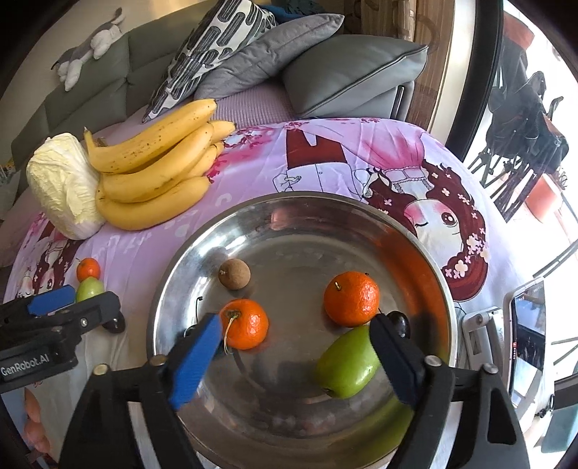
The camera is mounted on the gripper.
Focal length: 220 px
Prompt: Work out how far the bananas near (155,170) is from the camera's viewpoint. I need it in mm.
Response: 207 mm

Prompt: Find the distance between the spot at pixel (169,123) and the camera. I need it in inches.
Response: 7.5 in

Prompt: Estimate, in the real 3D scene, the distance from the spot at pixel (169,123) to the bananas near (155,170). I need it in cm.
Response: 5.7 cm

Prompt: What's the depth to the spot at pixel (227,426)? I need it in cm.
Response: 12.4 cm

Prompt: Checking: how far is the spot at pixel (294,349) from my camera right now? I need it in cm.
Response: 16.1 cm

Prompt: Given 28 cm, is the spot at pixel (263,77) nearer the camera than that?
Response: no

